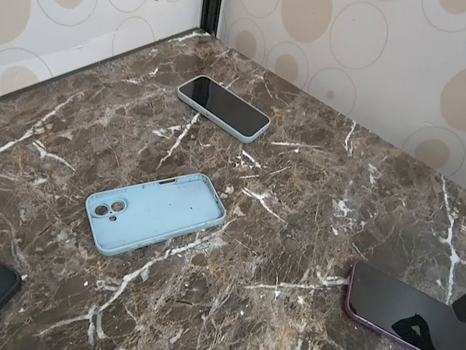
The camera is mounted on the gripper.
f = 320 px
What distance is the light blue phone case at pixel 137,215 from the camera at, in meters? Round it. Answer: Close to 0.36 m.
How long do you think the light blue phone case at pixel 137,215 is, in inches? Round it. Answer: It comes to about 6 in.
